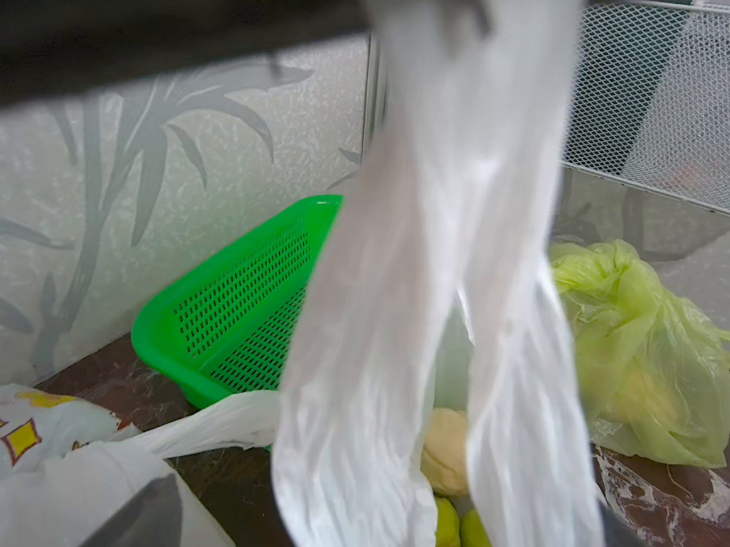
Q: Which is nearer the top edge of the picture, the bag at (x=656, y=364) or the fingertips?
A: the bag at (x=656, y=364)
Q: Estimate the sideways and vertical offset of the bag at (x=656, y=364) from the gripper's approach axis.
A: right 28.6 centimetres; down 18.2 centimetres
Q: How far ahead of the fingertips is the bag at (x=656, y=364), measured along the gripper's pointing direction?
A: about 26.0 centimetres
